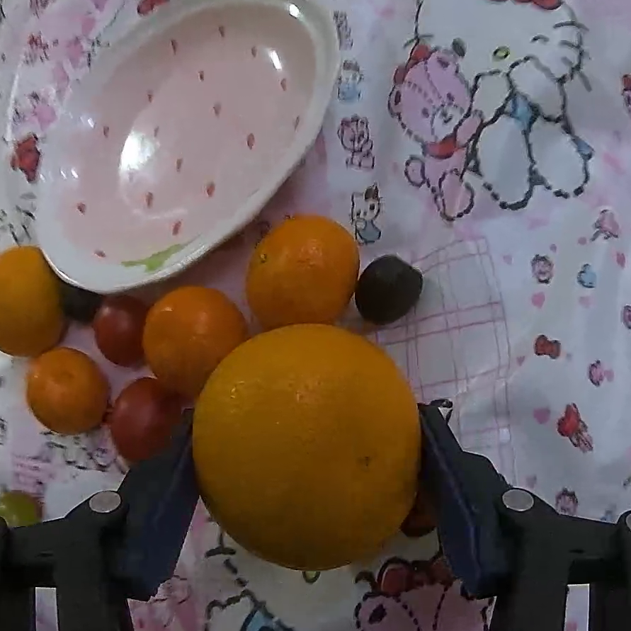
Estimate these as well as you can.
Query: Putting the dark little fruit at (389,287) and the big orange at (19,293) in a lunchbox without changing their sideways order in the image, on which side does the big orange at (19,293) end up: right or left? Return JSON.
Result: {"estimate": "left"}
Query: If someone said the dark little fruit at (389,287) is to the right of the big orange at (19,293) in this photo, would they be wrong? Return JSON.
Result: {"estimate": "no"}
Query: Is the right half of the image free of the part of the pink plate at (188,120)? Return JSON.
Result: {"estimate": "yes"}
